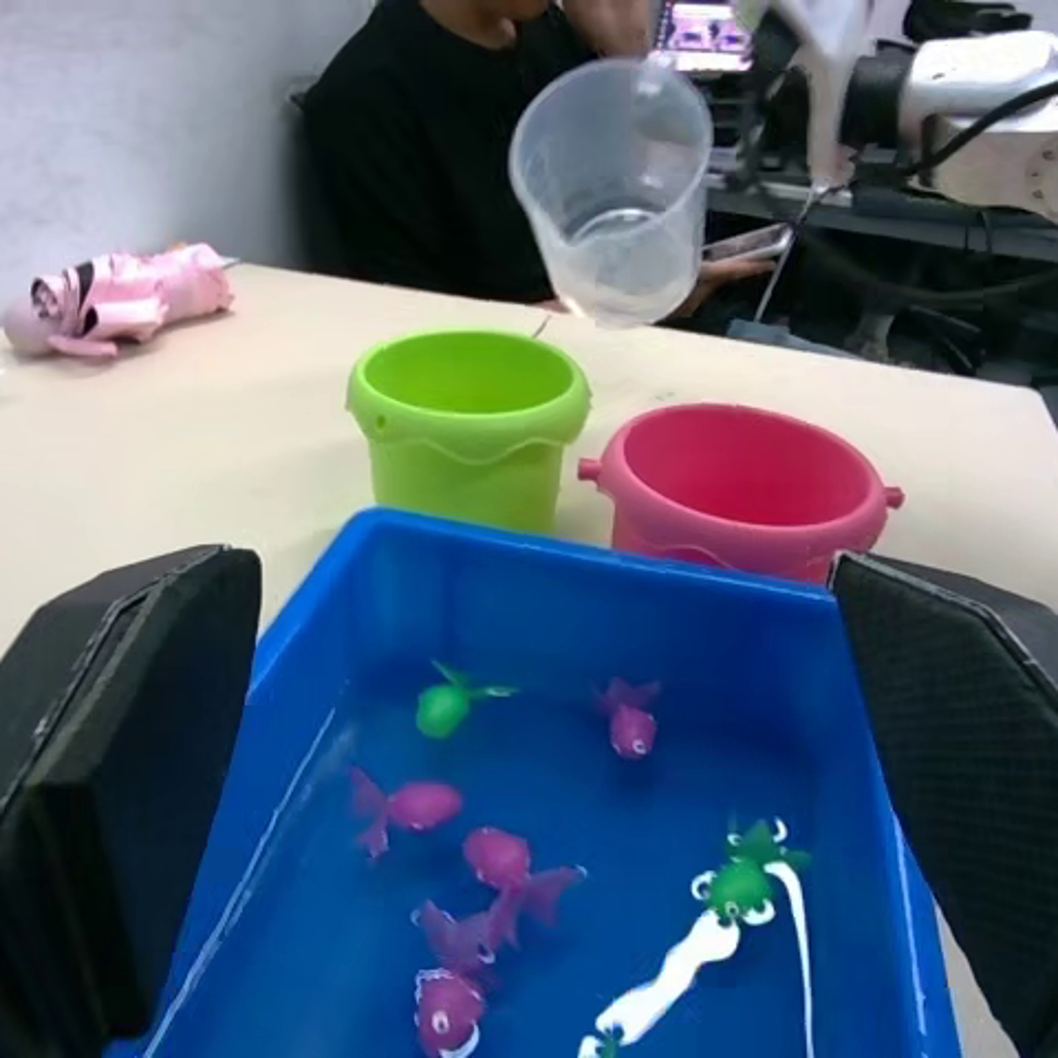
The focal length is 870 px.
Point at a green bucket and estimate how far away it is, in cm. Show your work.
Pixel: (468, 417)
Edge pixels: (348, 400), (569, 442)
Size in pixels = √((569 - 348)² + (442 - 400)²) = 225 px
Actual size ≈ 9.9 cm
Depth = focal length · actual size / size in pixels = 870 · 9.9 / 225 = 38.3 cm
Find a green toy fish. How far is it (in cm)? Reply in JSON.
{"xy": [444, 704], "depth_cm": 30.7}
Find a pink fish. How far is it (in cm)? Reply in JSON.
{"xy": [624, 704], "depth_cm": 31.1}
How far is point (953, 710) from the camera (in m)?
0.075
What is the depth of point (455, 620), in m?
0.322
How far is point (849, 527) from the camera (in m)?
0.309
